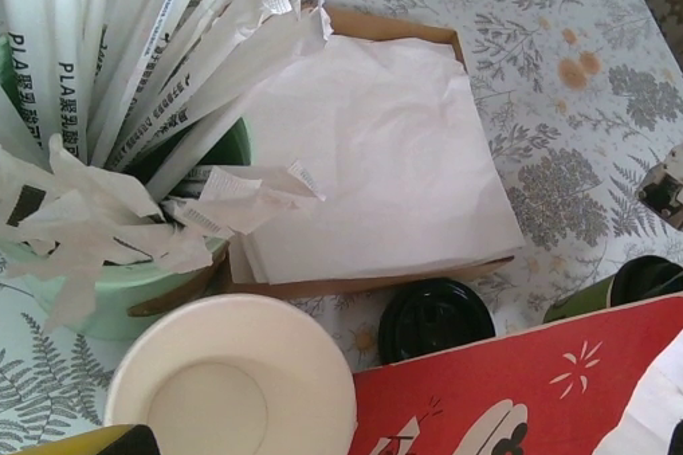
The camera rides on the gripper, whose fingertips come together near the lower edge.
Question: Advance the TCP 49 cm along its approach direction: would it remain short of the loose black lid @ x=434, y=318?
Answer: No

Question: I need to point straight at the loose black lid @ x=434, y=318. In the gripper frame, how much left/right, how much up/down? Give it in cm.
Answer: 2.0 to the right, 13.4 down

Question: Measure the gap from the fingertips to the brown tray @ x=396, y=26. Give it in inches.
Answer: 15.6

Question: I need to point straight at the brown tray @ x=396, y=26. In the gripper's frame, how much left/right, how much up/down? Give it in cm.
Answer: 0.9 to the left, 5.5 up

